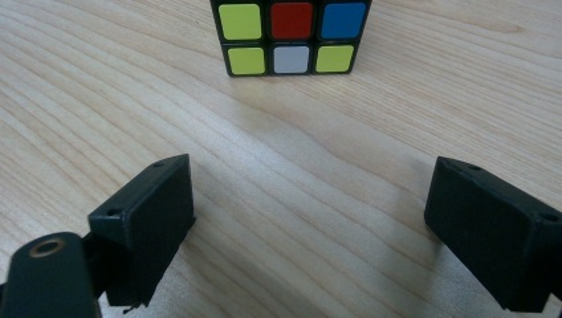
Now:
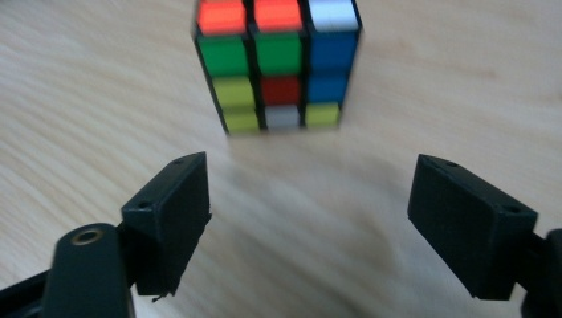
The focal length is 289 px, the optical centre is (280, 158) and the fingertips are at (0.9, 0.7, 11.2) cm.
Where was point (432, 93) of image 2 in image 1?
[453, 46]
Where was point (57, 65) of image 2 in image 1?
[49, 2]
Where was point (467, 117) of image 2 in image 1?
[489, 72]
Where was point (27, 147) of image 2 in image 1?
[16, 83]
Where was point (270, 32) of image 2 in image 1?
out of view
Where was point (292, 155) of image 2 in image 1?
[299, 98]
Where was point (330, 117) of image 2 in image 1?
[343, 63]
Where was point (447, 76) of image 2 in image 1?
[469, 30]
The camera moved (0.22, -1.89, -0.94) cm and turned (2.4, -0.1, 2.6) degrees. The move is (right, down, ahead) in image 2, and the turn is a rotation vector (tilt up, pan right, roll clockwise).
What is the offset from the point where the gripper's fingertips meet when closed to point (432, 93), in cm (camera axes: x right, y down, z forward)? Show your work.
Same point in image 1: (453, 46)
Lens distortion: small
Corrected for the turn = (453, 46) rotated by (-2.4, 0.1, -2.6) degrees = (446, 52)
Disparity in y = 52 - 93 = -41 px
Pixels from centre = 52 - 158 = -106 px
Depth = (focal length × move down - pixels from centre × move ahead) / disparity = (289 × (-1.89) - (-106) × (-0.94)) / (-41) = (-546.21 - 99.64) / (-41) = -645.85 / (-41) = 15.8 cm
Right of the camera = (x - centre x) × depth / focal length = (432 - 280) × 15.8 / 289 = 8.3 cm
Down from the camera = (y - centre y) × depth / focal length = (93 - 158) × 15.8 / 289 = -3.6 cm
Offset = (right, down, depth) - fingertips = (8.3, -3.6, 15.8) - (0.9, 0.7, 11.2) = (7.4, -4.3, 4.6) cm
Between the fingers? no
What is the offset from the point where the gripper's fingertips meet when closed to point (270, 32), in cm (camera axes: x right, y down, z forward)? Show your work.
Same point in image 1: out of view, so can't triangulate
Depth by eye ≈ 9.4 cm
Right of the camera = (x - centre x) × depth / focal length = (270 - 280) × 9.4 / 289 = -0.3 cm
Down from the camera = (y - centre y) × depth / focal length = (32 - 158) × 9.4 / 289 = -4.1 cm
Offset = (right, down, depth) - fingertips = (-0.3, -4.1, 9.4) - (0.9, 0.7, 11.2) = (-1.2, -4.8, -1.8) cm
Between the fingers? no
